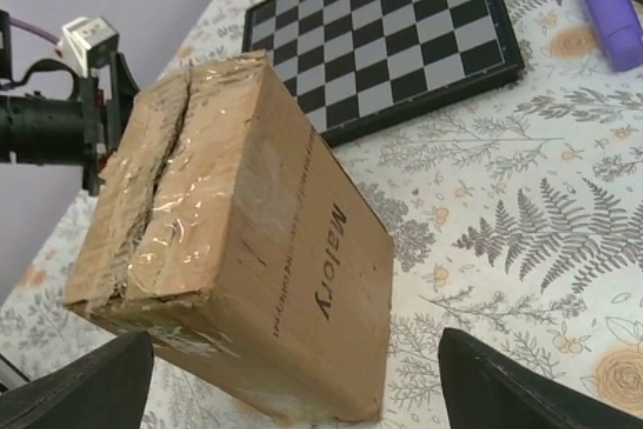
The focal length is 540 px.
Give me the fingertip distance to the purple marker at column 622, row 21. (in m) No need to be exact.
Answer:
0.45 m.
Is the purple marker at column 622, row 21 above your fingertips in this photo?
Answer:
Yes.
